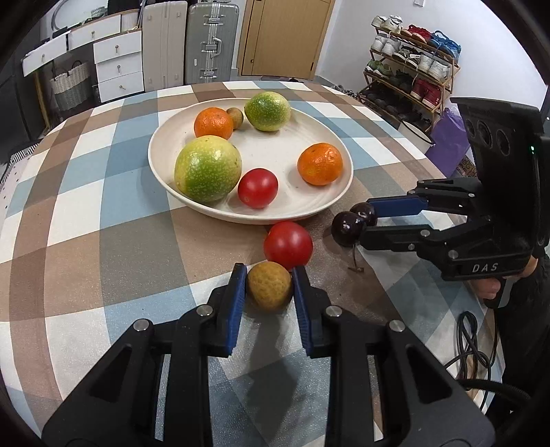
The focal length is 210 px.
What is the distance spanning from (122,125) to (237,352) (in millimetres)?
363

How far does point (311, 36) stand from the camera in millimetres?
1979

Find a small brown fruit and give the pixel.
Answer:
(235, 118)

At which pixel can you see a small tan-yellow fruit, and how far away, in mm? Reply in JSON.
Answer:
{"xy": [270, 284], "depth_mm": 108}

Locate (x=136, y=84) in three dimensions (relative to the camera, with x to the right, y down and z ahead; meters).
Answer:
(-1.110, -1.100, 1.246)

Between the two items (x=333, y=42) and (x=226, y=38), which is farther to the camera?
(x=333, y=42)

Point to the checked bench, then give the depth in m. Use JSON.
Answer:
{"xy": [103, 241], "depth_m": 0.151}

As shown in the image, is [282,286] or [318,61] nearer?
[282,286]

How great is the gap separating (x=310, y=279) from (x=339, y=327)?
103mm

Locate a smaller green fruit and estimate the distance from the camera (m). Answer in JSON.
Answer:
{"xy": [267, 111], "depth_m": 0.256}

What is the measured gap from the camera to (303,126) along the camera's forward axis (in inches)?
11.82

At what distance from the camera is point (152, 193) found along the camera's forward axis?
0.194 meters

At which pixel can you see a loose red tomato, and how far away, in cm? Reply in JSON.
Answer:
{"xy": [287, 245], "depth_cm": 14.6}

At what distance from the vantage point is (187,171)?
0.155m

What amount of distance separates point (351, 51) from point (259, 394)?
9.665 ft

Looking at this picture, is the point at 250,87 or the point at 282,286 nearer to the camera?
the point at 282,286

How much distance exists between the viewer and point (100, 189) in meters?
0.184

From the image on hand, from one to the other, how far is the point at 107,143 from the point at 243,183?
239 millimetres

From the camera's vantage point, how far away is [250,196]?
18.3 centimetres

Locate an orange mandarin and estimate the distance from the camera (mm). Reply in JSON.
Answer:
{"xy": [319, 164], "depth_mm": 211}

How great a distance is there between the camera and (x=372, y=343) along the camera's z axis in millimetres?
61

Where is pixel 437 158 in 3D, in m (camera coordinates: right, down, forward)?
(1.274, -0.437, 1.187)

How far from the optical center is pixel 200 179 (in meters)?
0.157
